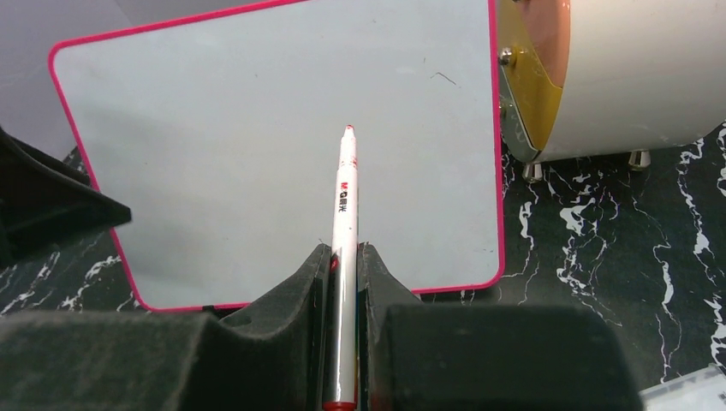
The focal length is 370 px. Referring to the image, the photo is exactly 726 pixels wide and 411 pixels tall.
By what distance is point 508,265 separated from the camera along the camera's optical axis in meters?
0.422

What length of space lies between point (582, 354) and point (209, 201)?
397 mm

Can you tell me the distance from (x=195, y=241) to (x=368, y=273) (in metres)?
0.345

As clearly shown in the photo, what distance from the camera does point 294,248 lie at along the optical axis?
0.393 meters

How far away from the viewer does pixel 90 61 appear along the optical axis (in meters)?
0.349

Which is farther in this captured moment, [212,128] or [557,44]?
[212,128]

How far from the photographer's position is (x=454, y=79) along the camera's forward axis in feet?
1.070

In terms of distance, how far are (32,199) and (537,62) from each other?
414mm

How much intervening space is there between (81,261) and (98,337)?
64.7 centimetres

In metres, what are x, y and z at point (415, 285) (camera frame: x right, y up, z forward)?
(0.055, -0.081, 0.395)

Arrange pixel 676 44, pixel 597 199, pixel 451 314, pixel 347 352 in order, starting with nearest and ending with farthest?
pixel 451 314 → pixel 347 352 → pixel 676 44 → pixel 597 199

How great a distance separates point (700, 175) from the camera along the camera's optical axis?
0.440m

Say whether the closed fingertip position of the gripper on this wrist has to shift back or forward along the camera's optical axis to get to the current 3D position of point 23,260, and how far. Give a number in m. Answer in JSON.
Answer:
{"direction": "forward", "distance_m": 0.078}

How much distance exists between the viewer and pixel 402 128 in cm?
34.4

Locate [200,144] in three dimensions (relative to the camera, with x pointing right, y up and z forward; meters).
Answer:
(-0.161, 0.064, 0.365)

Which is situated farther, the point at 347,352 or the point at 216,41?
the point at 216,41

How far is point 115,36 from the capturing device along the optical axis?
340 millimetres

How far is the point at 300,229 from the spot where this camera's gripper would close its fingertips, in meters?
0.244

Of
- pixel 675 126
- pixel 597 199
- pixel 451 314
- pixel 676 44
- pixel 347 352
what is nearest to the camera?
pixel 451 314

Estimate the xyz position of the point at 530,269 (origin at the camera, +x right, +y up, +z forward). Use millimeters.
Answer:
(187, -67, 415)

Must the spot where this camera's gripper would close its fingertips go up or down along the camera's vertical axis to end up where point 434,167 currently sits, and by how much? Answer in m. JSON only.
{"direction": "up", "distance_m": 0.057}

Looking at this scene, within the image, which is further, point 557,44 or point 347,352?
point 557,44

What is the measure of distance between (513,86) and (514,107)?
0.023 m

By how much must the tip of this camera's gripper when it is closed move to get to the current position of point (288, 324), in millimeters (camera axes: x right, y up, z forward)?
(-6, -4, -80)

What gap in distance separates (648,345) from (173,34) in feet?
1.746

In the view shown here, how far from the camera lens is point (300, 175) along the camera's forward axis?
0.367m

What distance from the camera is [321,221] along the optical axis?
1.250 ft
